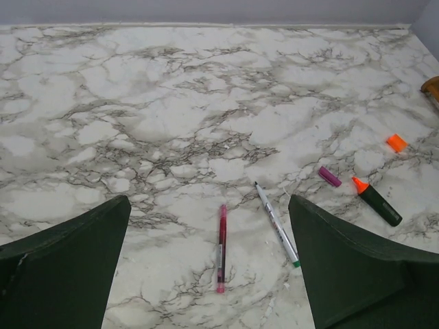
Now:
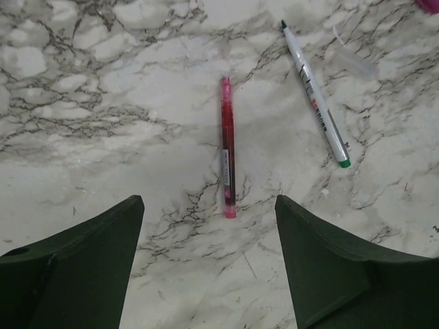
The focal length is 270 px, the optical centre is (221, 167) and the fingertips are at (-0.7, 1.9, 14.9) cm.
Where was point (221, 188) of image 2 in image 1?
[216, 271]
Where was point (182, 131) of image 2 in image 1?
[195, 231]
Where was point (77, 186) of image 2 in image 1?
[124, 256]
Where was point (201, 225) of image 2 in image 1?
[199, 298]
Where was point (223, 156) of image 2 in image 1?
[219, 249]
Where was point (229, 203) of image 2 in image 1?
[220, 280]
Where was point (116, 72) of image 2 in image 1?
[164, 196]
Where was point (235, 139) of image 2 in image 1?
[226, 240]
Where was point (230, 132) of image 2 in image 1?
[224, 234]
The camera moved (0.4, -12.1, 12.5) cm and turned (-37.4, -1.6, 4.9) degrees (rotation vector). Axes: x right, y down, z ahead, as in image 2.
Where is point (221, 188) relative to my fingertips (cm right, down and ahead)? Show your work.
Same point in image 1: (216, 271)
Lens distortion: small
Without the rotation = (216, 271) rotated by (37.4, 1.6, -4.9) degrees = (225, 88)
Shift in y = 88 - 188 = -100 px
Pixels from centre = 88 - 167 = -79 px
Depth = (focal length * move down - pixels from centre * move ahead) / shift = (270 * (-12.1) - (-79) * 12.5) / (-100) = (-3267 - (-987.5)) / (-100) = -2279.5 / (-100) = 22.8 cm
Right of the camera = (x - centre x) * depth / focal length = (221 - 221) * 22.8 / 270 = 0.0 cm
Down from the camera = (y - centre y) * depth / focal length = (188 - 167) * 22.8 / 270 = 1.8 cm
Offset = (right, down, depth) - fingertips = (0.0, 1.8, 22.8) - (-0.7, 1.9, 14.9) = (0.7, -0.1, 7.9) cm
Would closing now pinch that exact spot? no
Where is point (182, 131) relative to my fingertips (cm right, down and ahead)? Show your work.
Same point in image 1: (195, 231)
Lens distortion: small
Without the rotation = (195, 231) rotated by (37.4, 1.6, -4.9) degrees = (199, 49)
Shift in y = 49 - 131 = -82 px
Pixels from centre = 49 - 167 = -118 px
Depth = (focal length * move down - pixels from centre * move ahead) / shift = (270 * (-12.1) - (-118) * 12.5) / (-82) = (-3267 - (-1475)) / (-82) = -1792 / (-82) = 21.9 cm
Right of the camera = (x - centre x) * depth / focal length = (182 - 221) * 21.9 / 270 = -3.2 cm
Down from the camera = (y - centre y) * depth / focal length = (131 - 167) * 21.9 / 270 = -2.9 cm
Offset = (right, down, depth) - fingertips = (-3.2, -2.9, 21.9) - (-0.7, 1.9, 14.9) = (-2.5, -4.8, 7.0) cm
Would closing now pinch that exact spot? no
